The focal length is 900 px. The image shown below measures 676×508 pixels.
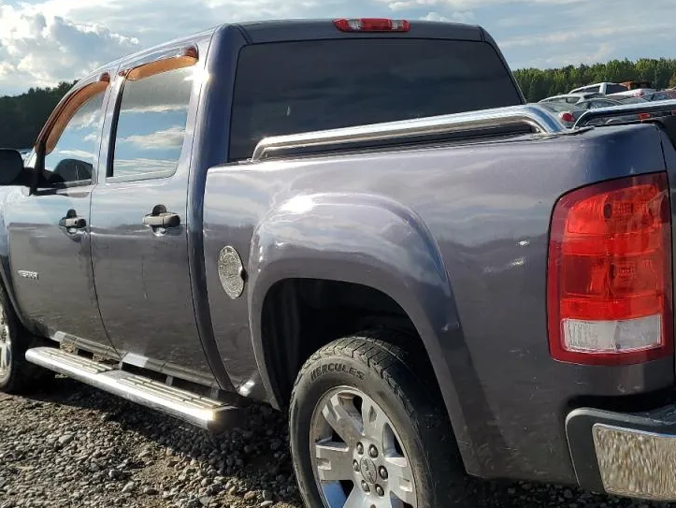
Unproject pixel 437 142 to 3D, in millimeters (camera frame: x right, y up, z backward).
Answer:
(338, 380, -3062)

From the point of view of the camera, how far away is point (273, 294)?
11.0 feet

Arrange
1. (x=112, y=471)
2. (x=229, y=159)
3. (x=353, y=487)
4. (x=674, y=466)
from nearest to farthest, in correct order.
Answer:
1. (x=674, y=466)
2. (x=353, y=487)
3. (x=229, y=159)
4. (x=112, y=471)

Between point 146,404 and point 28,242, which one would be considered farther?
point 28,242

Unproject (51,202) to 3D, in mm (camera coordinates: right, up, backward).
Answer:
(-1535, 279, -5033)

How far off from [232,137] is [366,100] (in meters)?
0.71

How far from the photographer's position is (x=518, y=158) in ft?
7.86

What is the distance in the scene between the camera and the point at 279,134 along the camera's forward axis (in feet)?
12.8

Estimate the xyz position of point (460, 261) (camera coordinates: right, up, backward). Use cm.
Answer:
(35, -2, -254)

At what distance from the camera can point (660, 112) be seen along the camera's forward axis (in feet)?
14.6

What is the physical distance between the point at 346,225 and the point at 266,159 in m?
0.78

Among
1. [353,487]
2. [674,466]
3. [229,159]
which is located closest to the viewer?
[674,466]

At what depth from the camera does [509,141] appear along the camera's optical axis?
249 centimetres

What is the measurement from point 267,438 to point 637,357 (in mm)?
2746

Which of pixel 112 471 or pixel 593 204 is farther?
pixel 112 471

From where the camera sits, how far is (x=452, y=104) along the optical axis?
4377mm

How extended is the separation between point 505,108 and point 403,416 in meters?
0.98

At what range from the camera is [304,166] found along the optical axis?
3.19 meters

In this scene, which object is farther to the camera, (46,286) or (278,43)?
(46,286)

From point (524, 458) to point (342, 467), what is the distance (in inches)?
32.5

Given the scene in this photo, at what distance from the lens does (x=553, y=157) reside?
90.7 inches

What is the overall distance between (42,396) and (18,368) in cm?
25

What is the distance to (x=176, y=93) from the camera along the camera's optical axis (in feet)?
13.3
